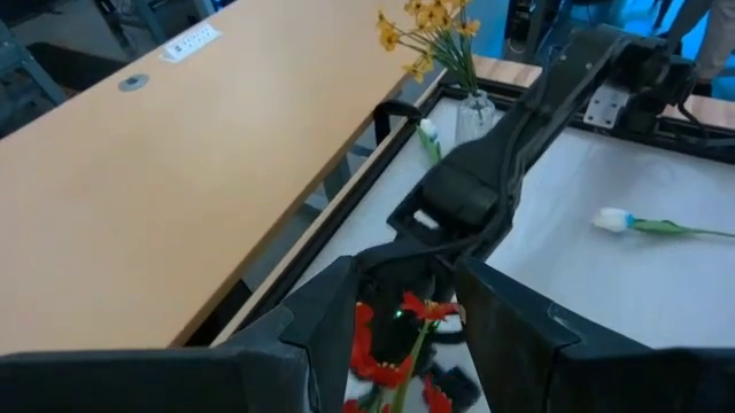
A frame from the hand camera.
Camera-wise, the spot at <571, 329> or the spot at <323, 18>, which is closer? Answer: the spot at <571, 329>
Report the depth value at the spot at <509, 303>. Give it in cm. Answer: 7.4 cm
Tell me how far it is between the spot at <64, 90> and the spot at <16, 203>. Give it in cm. Answer: 292.0 cm
i need the depth for the spot at <355, 152>
Give it in cm. Answer: 77.2 cm
Depth estimate for the spot at <33, 149>, please. Give it in cm. Answer: 79.9 cm
